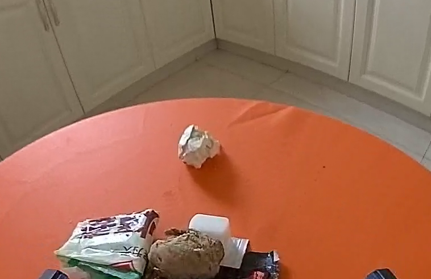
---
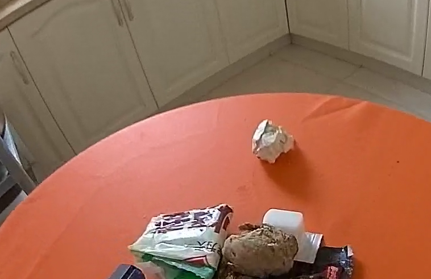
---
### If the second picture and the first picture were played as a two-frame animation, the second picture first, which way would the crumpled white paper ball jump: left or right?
left

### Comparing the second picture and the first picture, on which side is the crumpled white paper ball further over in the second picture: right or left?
right

